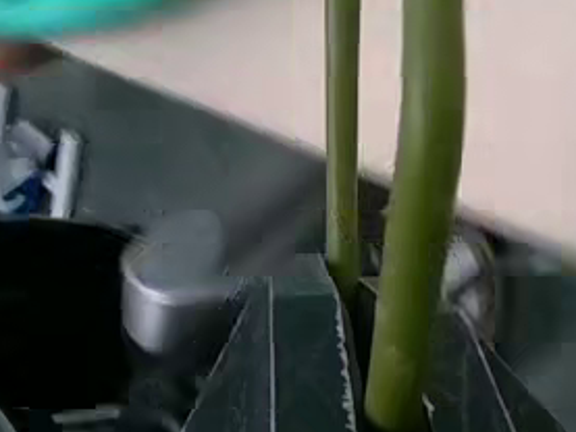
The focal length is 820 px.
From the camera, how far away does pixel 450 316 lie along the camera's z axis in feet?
0.24

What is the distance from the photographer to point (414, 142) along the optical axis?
0.188ft

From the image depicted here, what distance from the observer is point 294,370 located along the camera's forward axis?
6.7cm

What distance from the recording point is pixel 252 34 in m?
0.22

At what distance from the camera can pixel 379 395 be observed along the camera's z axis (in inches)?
2.52

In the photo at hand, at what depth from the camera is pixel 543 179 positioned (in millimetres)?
154

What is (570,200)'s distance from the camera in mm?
150

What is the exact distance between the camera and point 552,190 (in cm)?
15.2

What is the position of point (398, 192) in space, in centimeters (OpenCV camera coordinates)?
(0.8, -0.2, 5.9)

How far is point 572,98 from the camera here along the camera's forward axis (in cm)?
14.9

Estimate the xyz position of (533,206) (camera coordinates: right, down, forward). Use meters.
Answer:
(0.046, -0.002, 0.155)
